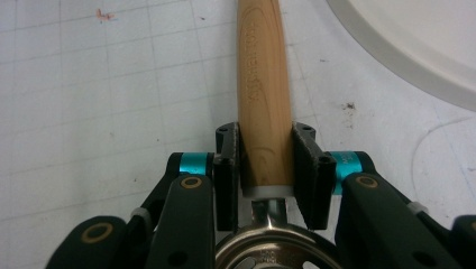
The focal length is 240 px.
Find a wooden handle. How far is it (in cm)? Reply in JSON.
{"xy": [263, 86], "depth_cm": 9.1}
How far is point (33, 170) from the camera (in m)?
0.110
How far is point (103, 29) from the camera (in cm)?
12.9
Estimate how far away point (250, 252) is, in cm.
7.6
